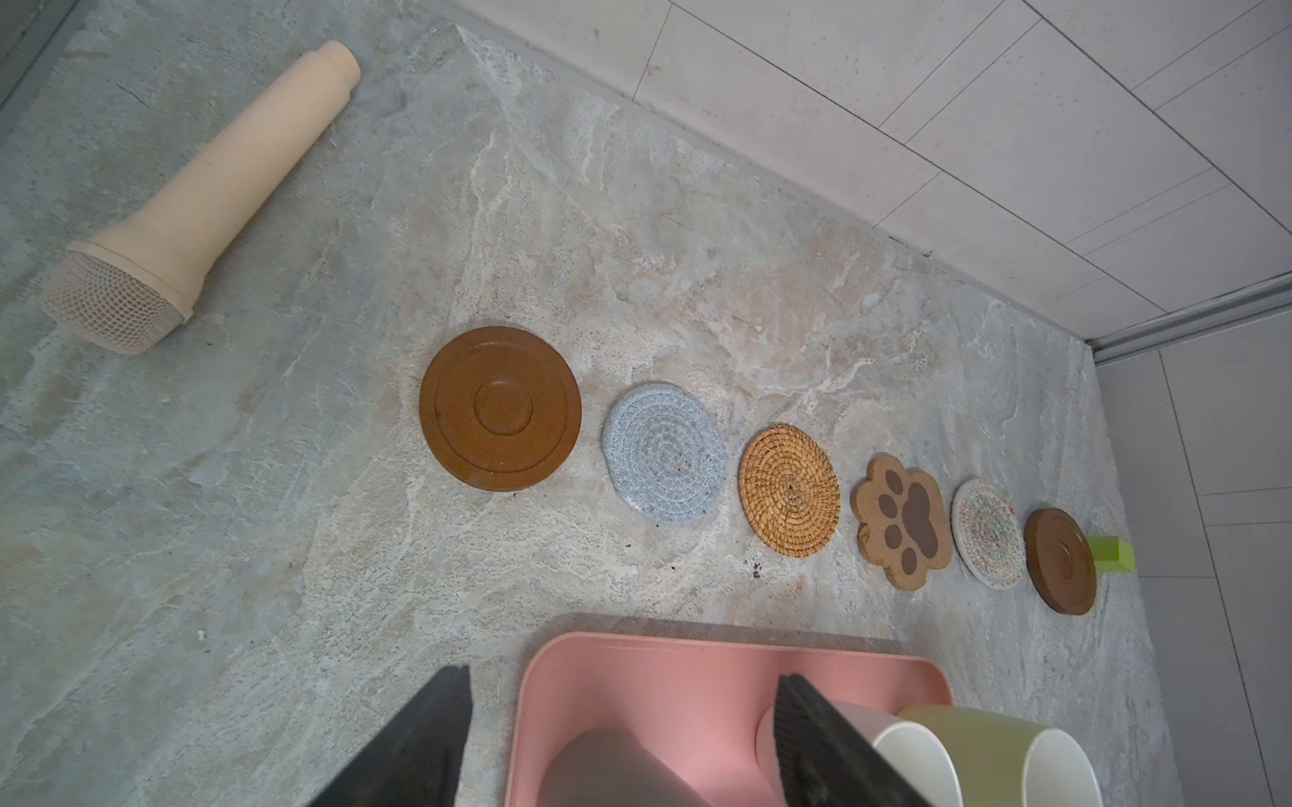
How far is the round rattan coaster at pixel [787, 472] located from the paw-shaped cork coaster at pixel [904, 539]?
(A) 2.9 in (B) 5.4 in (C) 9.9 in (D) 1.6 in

B

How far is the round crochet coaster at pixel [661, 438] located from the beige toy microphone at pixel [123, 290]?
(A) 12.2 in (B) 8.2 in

A

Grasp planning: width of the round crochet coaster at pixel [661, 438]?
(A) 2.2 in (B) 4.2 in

B

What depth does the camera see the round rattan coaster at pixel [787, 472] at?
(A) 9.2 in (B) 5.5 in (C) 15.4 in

C

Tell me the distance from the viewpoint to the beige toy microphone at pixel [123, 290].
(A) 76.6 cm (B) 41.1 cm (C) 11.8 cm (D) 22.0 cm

D

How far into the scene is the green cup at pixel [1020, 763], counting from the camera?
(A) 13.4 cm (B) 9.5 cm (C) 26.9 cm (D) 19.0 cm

C

